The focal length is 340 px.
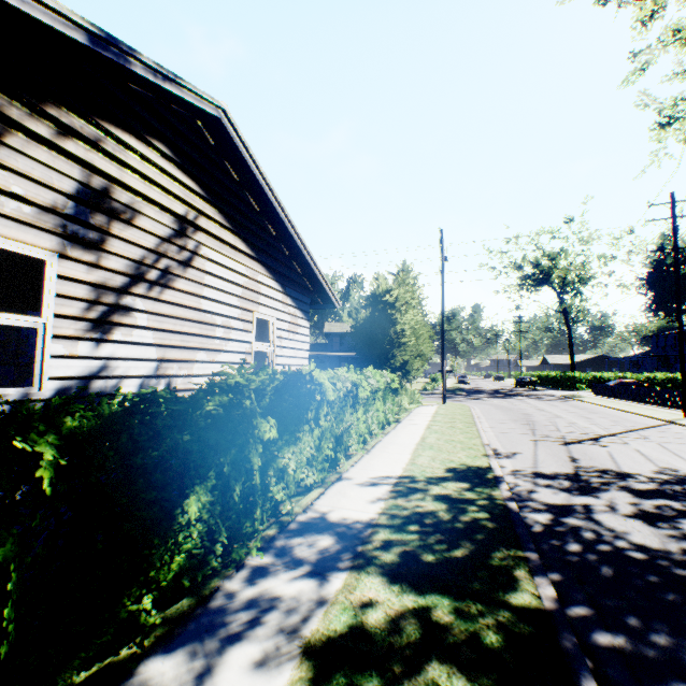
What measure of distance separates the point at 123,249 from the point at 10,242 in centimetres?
127

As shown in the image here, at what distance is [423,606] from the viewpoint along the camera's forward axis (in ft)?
10.7

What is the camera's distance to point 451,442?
35.3ft

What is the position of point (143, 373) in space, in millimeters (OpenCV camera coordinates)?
(-2866, 438, 4946)

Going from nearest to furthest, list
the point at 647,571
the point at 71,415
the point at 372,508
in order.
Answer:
the point at 71,415, the point at 647,571, the point at 372,508

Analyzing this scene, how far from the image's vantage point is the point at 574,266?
4533 cm

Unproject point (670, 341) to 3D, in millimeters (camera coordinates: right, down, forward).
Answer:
(52137, -279, 54773)

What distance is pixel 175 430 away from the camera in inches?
116

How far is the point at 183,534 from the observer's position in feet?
10.4

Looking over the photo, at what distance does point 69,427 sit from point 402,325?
13.6 meters

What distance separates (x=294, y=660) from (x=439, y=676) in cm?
109

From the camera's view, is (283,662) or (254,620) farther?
(254,620)

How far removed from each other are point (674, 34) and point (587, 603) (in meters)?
24.4

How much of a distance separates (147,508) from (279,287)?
643 cm

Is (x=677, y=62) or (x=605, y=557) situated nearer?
(x=605, y=557)

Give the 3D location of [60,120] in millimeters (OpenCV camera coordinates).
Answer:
(-3231, -2544, 3939)

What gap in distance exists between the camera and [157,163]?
522 cm

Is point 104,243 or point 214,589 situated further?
point 104,243

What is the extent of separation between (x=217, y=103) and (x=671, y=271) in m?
98.6

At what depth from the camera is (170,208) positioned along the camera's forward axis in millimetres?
5449

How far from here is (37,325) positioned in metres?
3.73

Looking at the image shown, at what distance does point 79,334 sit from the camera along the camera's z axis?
411cm

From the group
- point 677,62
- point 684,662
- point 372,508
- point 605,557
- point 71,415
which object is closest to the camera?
point 71,415
